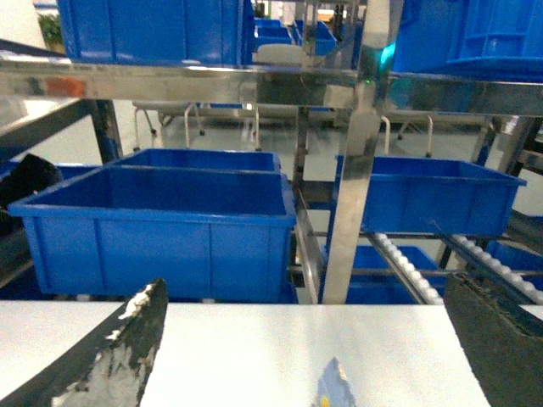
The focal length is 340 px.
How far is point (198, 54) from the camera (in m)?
0.62
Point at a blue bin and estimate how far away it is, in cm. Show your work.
Location: (108, 231)
Edges: (25, 227), (289, 238)
Size in the image = √((289 − 25)² + (238 − 227)²) = 264 px
Physical size ≈ 44.0 cm
Depth = focal length × physical size / size in the image = 340 × 44.0 / 264 = 56.7 cm
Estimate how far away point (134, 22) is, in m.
0.60
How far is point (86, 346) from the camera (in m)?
0.07
